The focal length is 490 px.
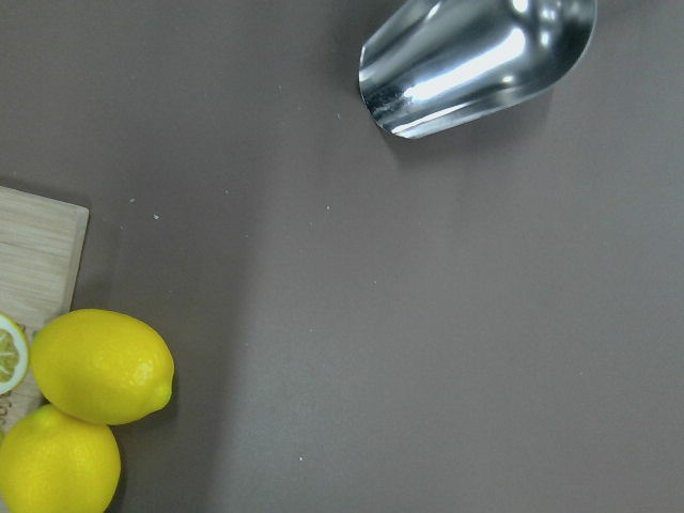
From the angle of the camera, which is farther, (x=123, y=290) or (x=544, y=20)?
(x=123, y=290)

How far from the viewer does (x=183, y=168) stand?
342 millimetres

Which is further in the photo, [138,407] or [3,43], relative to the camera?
[3,43]

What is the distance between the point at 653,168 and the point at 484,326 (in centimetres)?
16.5

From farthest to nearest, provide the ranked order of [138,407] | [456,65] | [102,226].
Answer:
[102,226] → [456,65] → [138,407]

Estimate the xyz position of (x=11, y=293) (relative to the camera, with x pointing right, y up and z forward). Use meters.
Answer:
(-0.223, -0.026, 0.330)

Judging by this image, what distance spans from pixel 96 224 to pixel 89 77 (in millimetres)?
100

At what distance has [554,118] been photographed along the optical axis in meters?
0.35

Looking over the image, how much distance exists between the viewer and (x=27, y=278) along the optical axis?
0.33 m

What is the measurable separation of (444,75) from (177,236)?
21.0cm

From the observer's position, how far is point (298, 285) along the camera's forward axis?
350 mm

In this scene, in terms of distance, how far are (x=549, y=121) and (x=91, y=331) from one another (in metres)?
0.33

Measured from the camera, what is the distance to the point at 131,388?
29.3 centimetres

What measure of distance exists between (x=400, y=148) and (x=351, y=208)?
0.06 metres

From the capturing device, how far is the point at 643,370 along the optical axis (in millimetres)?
363

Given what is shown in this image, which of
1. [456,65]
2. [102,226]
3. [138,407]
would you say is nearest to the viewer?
[138,407]

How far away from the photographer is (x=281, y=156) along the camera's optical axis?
1.127ft

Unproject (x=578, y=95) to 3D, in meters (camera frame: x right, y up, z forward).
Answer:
(0.166, 0.112, 0.347)

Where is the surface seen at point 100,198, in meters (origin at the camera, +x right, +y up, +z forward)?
(-0.168, 0.039, 0.342)

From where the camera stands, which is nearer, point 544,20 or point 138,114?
point 544,20

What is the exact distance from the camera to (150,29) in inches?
13.20

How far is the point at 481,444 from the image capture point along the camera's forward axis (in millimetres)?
362

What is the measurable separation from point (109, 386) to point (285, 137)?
0.19 m
